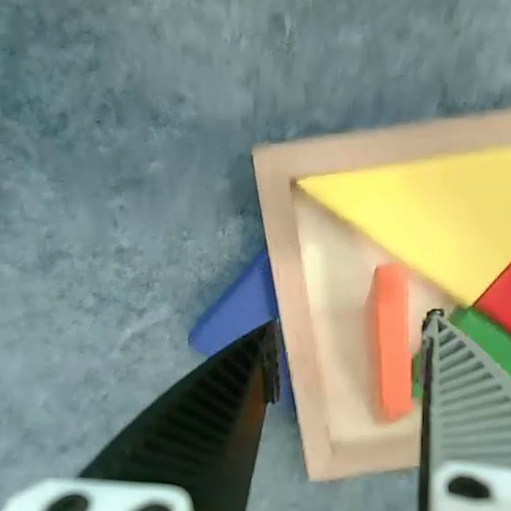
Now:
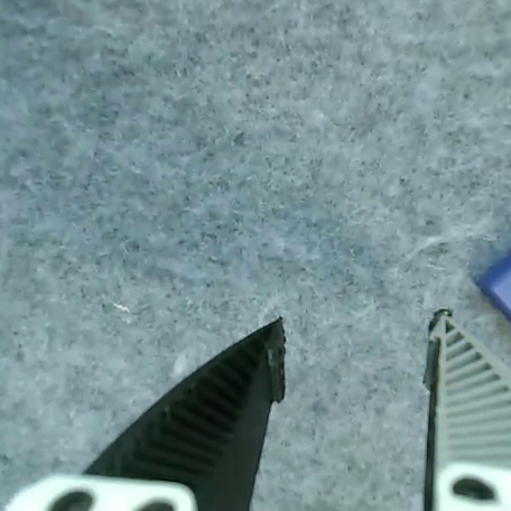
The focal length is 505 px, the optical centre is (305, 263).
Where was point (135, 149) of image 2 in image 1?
out of view
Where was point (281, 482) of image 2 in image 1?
hidden
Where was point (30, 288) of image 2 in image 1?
out of view
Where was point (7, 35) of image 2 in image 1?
out of view
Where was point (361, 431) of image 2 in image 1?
hidden
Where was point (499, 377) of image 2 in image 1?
on the gripper
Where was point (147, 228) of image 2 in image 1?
out of view
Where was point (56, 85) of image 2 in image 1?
out of view
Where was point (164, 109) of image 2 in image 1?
out of view
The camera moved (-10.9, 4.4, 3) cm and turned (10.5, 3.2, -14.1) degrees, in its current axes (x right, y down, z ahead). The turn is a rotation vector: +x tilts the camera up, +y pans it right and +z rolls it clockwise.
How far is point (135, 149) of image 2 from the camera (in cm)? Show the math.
Match in image 1: out of view, so can't triangulate
Depth ~ 13.8 cm
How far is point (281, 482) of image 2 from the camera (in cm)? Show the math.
Match in image 1: hidden, so can't triangulate
Depth ~ 15.4 cm
